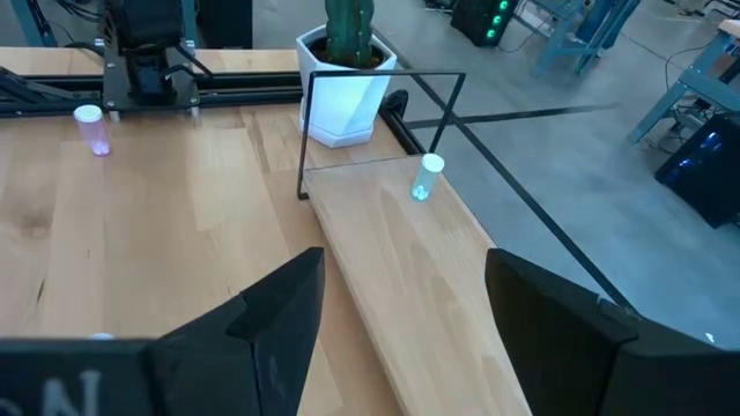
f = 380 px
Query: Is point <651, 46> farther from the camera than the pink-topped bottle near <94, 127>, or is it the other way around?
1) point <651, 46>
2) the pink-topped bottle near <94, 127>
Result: 1
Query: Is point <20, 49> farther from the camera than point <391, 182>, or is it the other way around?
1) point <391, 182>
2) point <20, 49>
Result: 2
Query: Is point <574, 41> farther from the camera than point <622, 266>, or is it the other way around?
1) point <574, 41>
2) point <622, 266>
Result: 1
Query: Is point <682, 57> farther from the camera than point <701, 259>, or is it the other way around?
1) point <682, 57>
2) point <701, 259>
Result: 1
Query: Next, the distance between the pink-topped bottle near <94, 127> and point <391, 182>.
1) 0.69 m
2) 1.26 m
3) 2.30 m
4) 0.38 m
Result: 4
